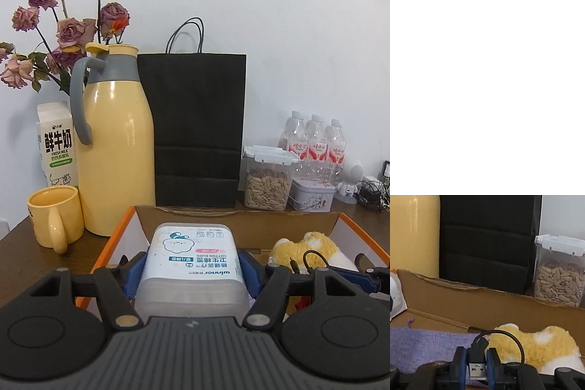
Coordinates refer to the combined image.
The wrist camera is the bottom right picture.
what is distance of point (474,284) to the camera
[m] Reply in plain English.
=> Roughly 0.509 meters.
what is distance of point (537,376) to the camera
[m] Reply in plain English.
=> Roughly 0.085 meters.
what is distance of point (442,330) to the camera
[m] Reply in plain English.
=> Roughly 0.329 meters.
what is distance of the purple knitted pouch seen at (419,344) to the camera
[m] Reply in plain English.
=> Roughly 0.277 meters.
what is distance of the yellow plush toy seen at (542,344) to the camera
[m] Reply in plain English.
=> Roughly 0.226 meters.
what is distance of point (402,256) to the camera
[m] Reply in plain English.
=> Roughly 0.391 meters.
